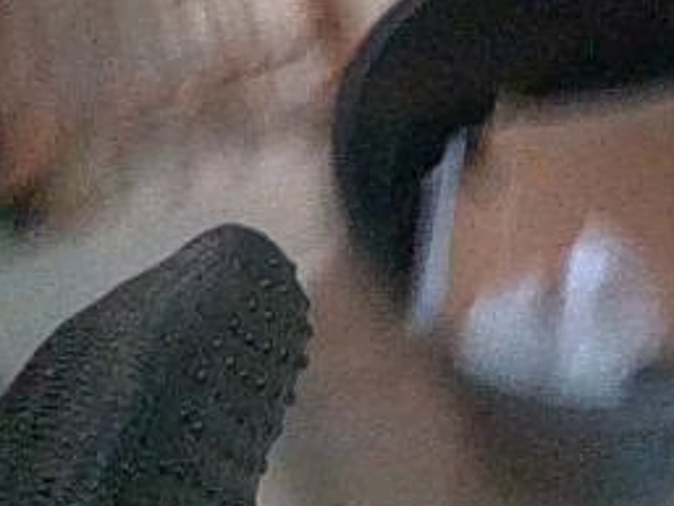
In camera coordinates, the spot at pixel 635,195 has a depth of 20.5 in.
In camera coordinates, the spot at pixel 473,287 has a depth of 20.2 in.
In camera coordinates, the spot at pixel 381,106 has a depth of 18.6 in.
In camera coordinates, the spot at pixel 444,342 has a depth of 16.4 in.
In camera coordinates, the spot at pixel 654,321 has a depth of 19.5 in.
